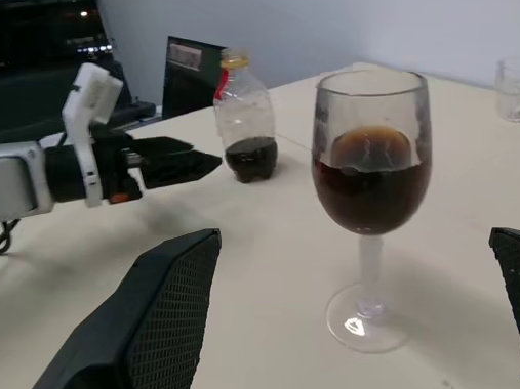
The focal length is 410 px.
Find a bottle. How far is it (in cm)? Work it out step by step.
Pixel: (243, 105)
Edge pixels: (234, 49), (254, 178)
Size in pixels = √((254 − 234)² + (178 − 49)²) = 131 px
Physical size ≈ 15.0 cm
Distance from the camera = focal length × physical size ÷ size in pixels = 410 × 15.0 ÷ 131 = 46.9 cm
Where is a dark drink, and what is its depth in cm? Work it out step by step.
Pixel: (252, 156)
Edge pixels: (228, 164), (277, 154)
Size in pixels = √((277 − 228)² + (164 − 154)²) = 50 px
Physical size ≈ 6.0 cm
Distance from the camera = focal length × physical size ÷ size in pixels = 410 × 6.0 ÷ 50 = 49.2 cm
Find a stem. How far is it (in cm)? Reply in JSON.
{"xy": [368, 304], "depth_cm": 30.4}
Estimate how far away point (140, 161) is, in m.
0.369
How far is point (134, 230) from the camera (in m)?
0.421
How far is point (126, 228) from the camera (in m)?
0.424
